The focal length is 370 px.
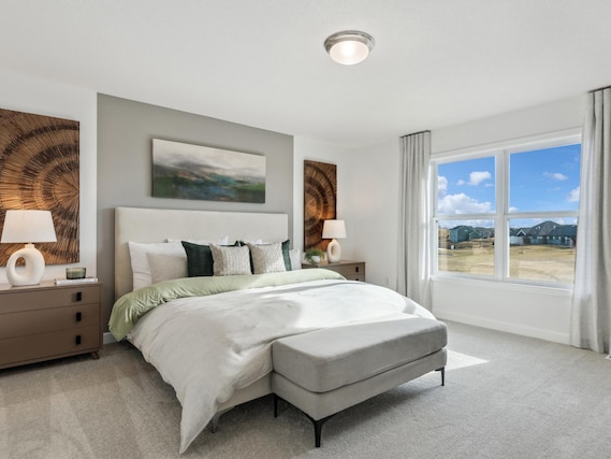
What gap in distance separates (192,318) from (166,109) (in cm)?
261

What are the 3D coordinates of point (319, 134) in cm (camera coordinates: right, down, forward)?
(20, -132, 520)

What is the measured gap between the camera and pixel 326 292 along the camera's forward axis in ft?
10.2

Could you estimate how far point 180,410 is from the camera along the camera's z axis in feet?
7.79

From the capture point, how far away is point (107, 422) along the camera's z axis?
7.34 feet

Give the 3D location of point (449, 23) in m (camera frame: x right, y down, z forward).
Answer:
(0.93, -1.33, 2.36)

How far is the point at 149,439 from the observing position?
2.06 meters

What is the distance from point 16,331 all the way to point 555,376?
4226 millimetres

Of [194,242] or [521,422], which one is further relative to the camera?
[194,242]

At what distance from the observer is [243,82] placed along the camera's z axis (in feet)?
11.1

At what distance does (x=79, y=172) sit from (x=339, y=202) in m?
3.50

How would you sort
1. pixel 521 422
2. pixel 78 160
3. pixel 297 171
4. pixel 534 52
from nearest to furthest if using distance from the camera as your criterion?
pixel 521 422, pixel 534 52, pixel 78 160, pixel 297 171

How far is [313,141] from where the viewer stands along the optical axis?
18.0 feet

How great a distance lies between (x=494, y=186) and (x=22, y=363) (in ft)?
16.3

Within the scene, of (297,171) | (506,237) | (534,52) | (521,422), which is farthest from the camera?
(297,171)

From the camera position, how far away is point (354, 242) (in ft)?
19.5

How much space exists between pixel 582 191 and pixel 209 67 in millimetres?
3662

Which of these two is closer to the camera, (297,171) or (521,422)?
(521,422)

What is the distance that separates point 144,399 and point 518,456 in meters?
2.26

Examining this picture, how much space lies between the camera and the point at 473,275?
4584 mm

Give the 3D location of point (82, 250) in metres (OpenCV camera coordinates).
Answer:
(-2.12, 0.20, 3.63)

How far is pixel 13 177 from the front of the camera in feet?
10.8

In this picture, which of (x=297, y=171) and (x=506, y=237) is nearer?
(x=506, y=237)
